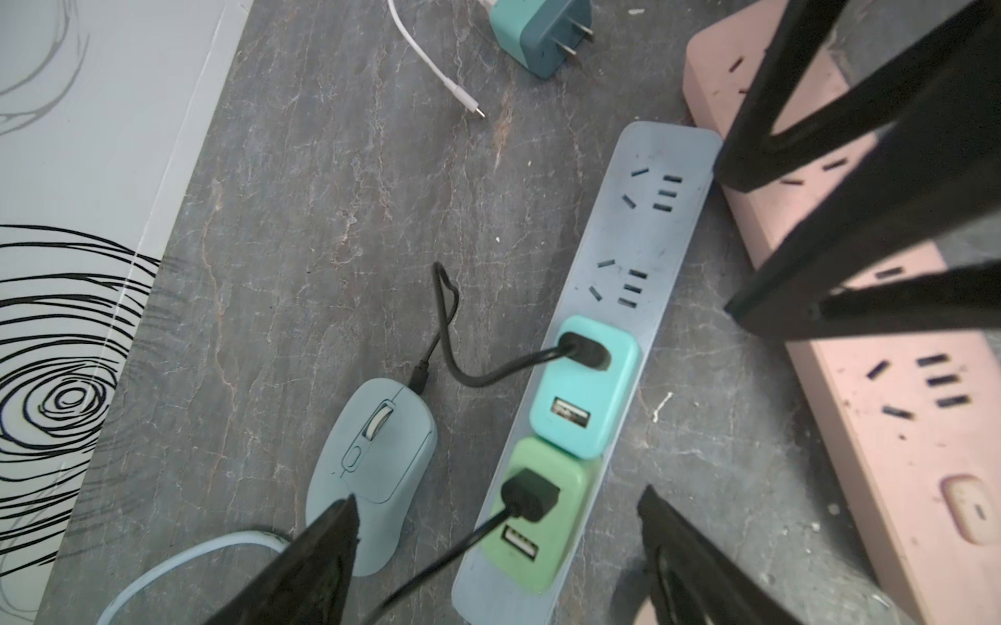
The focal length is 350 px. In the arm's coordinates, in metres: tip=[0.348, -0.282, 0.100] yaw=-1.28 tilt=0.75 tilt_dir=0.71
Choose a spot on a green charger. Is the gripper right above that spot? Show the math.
Green charger: pixel (542, 541)
Spot straight below the gripper: (506, 505)
Gap right in the image ≈ 0.007 m
Gap up in the image ≈ -0.012 m
Image right, in the arm's axes = (cos(yaw), sin(yaw)) = (cos(-1.28), sin(-1.28)) = (0.287, -0.958)
Image up, in the arm's axes = (-sin(yaw), cos(yaw)) = (0.958, 0.287)
Move = gap right × image right + gap up × image up = 0.007 × (0.287, -0.958) + (-0.012) × (0.958, 0.287) = (-0.009, -0.010) m
New position = tip + move = (0.348, -0.282) + (-0.009, -0.010) = (0.339, -0.292) m
Length of the move = √((-0.009)² + (-0.010)²) = 0.013 m
Lined up (within 0.02 m)? 0.013 < 0.02, so yes
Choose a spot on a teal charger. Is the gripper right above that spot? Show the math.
Teal charger: pixel (582, 389)
Spot straight below the gripper: (506, 505)
Gap right in the image ≈ 0.021 m
Gap up in the image ≈ 0.030 m
Image right, in the arm's axes = (cos(yaw), sin(yaw)) = (cos(-1.28), sin(-1.28)) = (0.287, -0.958)
Image up, in the arm's axes = (-sin(yaw), cos(yaw)) = (0.958, 0.287)
Move = gap right × image right + gap up × image up = 0.021 × (0.287, -0.958) + 0.030 × (0.958, 0.287) = (0.035, -0.012) m
New position = tip + move = (0.348, -0.282) + (0.035, -0.012) = (0.383, -0.294) m
Length of the move = √(0.035² + (-0.012)²) = 0.037 m
Lined up (within 0.02 m)? 0.037 ≥ 0.02, so no
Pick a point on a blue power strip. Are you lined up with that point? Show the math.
Blue power strip: pixel (657, 228)
Spot straight below the gripper: (506, 505)
Gap right in the image ≈ 0.051 m
Gap up in the image ≈ 0.096 m
Image right, in the arm's axes = (cos(yaw), sin(yaw)) = (cos(-1.28), sin(-1.28)) = (0.287, -0.958)
Image up, in the arm's axes = (-sin(yaw), cos(yaw)) = (0.958, 0.287)
Move = gap right × image right + gap up × image up = 0.051 × (0.287, -0.958) + 0.096 × (0.958, 0.287) = (0.107, -0.021) m
New position = tip + move = (0.348, -0.282) + (0.107, -0.021) = (0.455, -0.303) m
Length of the move = √(0.107² + (-0.021)²) = 0.109 m
Lined up (within 0.02 m)? 0.109 ≥ 0.02, so no
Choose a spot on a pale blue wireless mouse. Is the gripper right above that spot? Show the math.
Pale blue wireless mouse: pixel (374, 471)
Spot straight below the gripper: (506, 505)
Gap right in the image ≈ -0.093 m
Gap up in the image ≈ -0.008 m, ignoring height (the point only appears above the landing spot because of the viewpoint)
Image right, in the arm's axes = (cos(yaw), sin(yaw)) = (cos(-1.28), sin(-1.28)) = (0.287, -0.958)
Image up, in the arm's axes = (-sin(yaw), cos(yaw)) = (0.958, 0.287)
Move = gap right × image right + gap up × image up = -0.093 × (0.287, -0.958) + (-0.008) × (0.958, 0.287) = (-0.034, 0.087) m
New position = tip + move = (0.348, -0.282) + (-0.034, 0.087) = (0.314, -0.195) m
Length of the move = √((-0.034)² + 0.087²) = 0.093 m
Lined up (within 0.02 m)? 0.093 ≥ 0.02, so no
